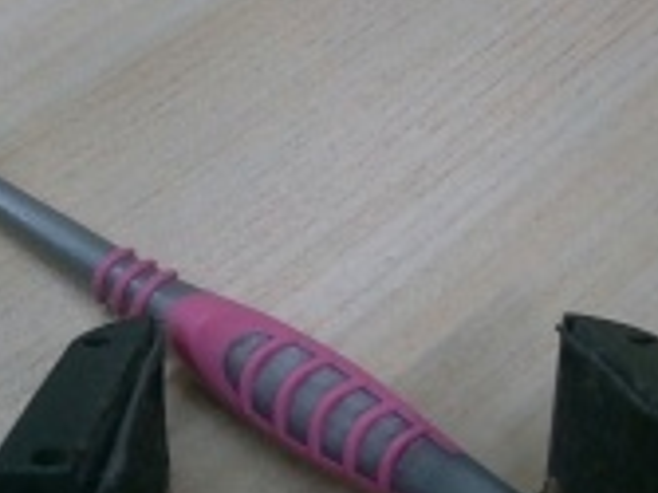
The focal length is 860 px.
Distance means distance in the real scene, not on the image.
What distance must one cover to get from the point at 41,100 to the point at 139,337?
5.5cm

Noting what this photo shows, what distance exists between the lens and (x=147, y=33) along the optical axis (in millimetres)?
132

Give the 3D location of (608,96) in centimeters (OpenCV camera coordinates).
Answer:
(4.2, -2.2, 13.4)

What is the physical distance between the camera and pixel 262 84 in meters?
0.130

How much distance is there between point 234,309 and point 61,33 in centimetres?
5.4

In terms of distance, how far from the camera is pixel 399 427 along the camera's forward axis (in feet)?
0.335

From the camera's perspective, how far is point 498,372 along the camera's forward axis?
0.115m

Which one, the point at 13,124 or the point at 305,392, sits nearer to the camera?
the point at 305,392

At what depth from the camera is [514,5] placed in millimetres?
139

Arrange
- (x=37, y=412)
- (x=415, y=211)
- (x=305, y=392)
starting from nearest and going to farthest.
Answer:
(x=37, y=412) → (x=305, y=392) → (x=415, y=211)

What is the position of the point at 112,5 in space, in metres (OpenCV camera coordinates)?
(-0.033, -0.037, 0.133)

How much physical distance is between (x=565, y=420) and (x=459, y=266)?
0.035 meters

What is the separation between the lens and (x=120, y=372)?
0.079 metres

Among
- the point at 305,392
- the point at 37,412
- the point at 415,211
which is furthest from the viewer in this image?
the point at 415,211

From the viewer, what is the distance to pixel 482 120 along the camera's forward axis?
0.428 feet

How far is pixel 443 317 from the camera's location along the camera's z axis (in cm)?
11.8

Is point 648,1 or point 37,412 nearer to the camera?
point 37,412

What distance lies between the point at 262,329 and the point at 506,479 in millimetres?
37

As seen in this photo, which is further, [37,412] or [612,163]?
[612,163]

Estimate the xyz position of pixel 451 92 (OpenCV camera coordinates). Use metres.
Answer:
(0.018, -0.023, 0.132)

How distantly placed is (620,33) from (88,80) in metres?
0.082

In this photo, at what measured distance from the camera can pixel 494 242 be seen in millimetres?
123
